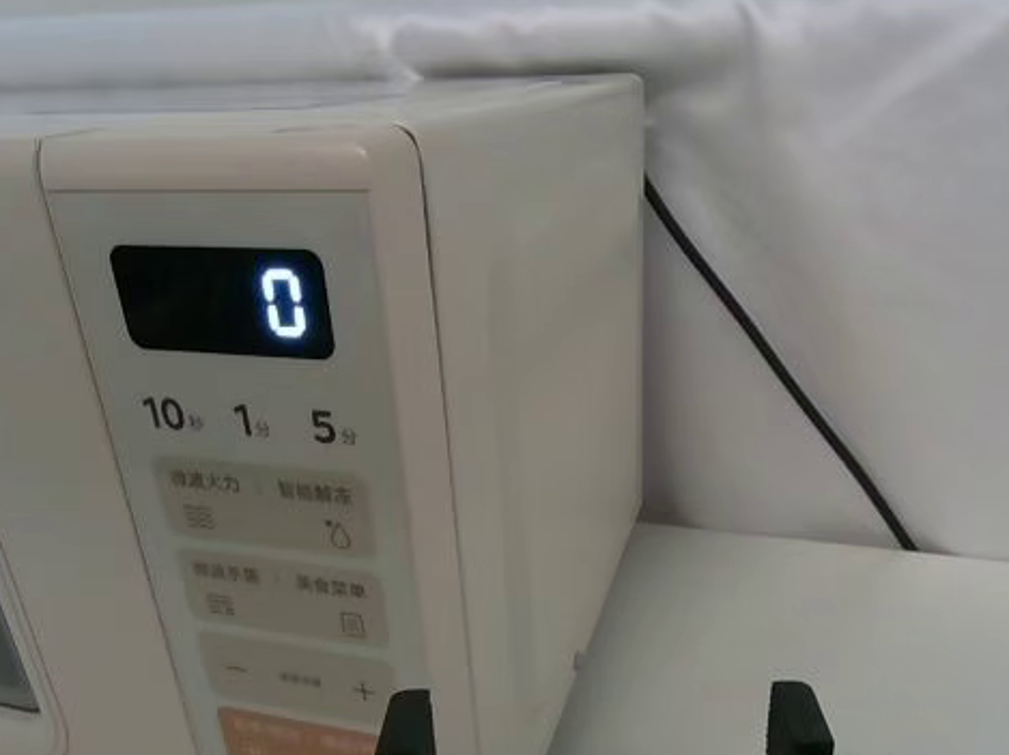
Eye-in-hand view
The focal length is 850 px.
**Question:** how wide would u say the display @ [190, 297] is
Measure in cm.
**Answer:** Around 2.4cm.

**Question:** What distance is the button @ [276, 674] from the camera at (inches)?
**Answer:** Around 9.0in.

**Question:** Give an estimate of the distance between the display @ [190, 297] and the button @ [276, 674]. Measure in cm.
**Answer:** Around 10.4cm.

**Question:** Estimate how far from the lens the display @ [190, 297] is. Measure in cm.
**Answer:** Around 18.6cm.

